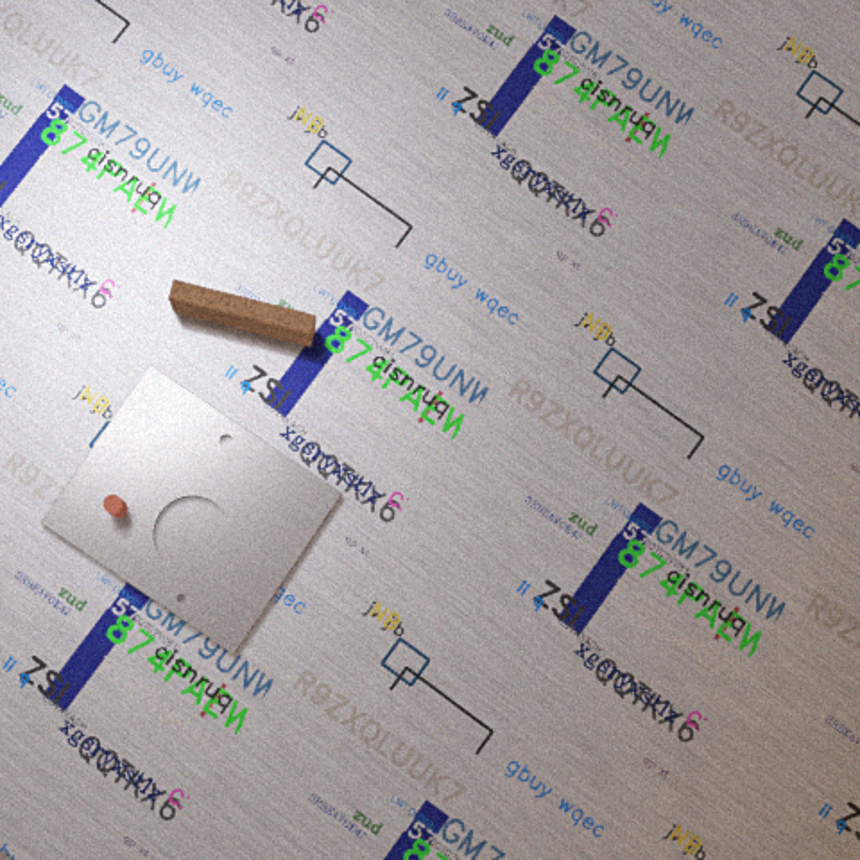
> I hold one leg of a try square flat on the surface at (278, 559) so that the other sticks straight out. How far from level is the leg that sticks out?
90 degrees.
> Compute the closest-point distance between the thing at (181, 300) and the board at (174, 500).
4 cm.
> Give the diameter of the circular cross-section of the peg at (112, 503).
1 cm.
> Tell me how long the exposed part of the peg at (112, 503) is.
3 cm.
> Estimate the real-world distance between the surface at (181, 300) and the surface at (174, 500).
12 cm.
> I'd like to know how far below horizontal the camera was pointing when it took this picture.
81 degrees.
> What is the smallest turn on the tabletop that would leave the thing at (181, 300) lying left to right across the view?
14 degrees.
